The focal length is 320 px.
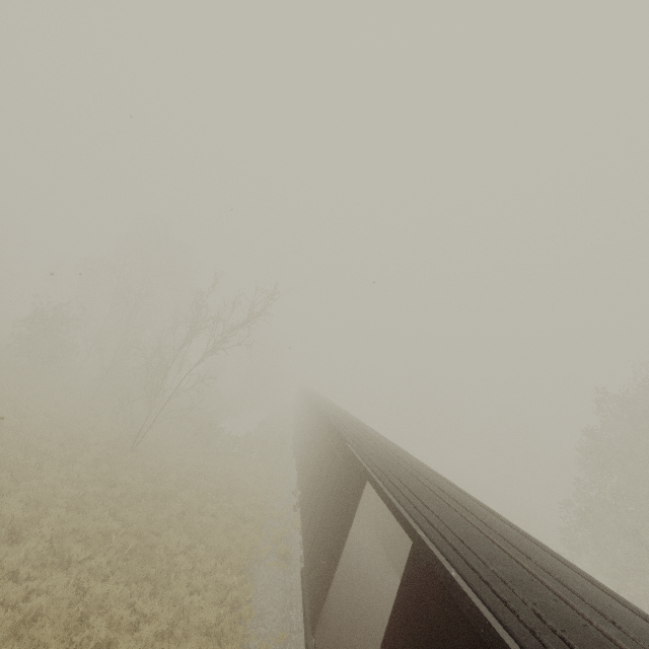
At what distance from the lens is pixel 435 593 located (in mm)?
3730

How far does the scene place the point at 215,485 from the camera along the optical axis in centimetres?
1631

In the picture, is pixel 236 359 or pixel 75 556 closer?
pixel 75 556

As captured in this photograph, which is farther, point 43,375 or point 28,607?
point 43,375

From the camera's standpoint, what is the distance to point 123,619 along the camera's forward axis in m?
7.19

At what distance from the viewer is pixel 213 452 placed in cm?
1984

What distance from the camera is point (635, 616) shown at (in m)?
3.58

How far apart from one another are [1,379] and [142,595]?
17.9 m

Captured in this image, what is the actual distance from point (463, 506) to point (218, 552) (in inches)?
360

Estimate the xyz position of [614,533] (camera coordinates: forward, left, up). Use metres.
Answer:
(18.86, -16.83, -12.17)

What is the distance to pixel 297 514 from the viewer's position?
15094 millimetres

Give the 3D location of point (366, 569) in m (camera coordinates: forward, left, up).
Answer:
(10.33, -1.34, -7.79)

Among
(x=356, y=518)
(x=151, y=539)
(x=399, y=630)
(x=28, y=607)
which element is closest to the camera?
(x=399, y=630)

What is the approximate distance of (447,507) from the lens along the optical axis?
5.57 m

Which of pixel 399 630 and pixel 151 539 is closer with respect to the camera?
pixel 399 630

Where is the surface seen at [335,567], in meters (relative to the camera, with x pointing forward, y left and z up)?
(7.00, -0.23, -5.24)

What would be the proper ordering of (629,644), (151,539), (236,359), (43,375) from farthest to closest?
(236,359)
(43,375)
(151,539)
(629,644)

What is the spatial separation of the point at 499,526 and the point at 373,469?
263 centimetres

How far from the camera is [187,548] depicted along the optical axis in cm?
1084

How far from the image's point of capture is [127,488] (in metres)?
12.1

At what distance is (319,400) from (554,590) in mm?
23127

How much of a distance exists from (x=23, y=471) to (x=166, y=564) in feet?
19.4
